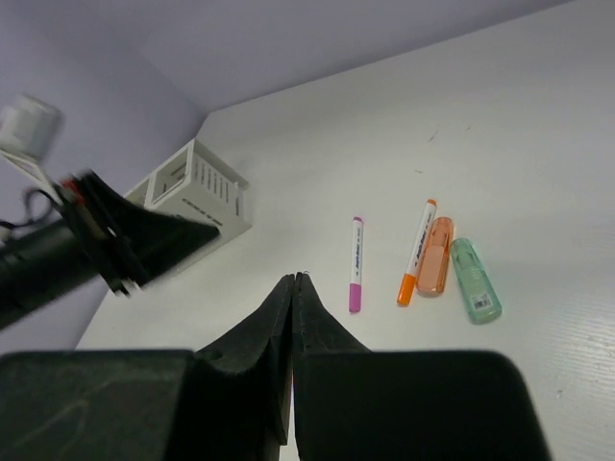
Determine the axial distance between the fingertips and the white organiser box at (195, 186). 0.313 m
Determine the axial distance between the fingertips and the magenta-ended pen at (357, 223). 0.231 m
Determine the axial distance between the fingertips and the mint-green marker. 0.075 m
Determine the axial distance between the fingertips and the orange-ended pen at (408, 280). 0.127 m
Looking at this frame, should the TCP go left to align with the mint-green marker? no
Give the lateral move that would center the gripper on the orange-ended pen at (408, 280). 0.106 m to the right
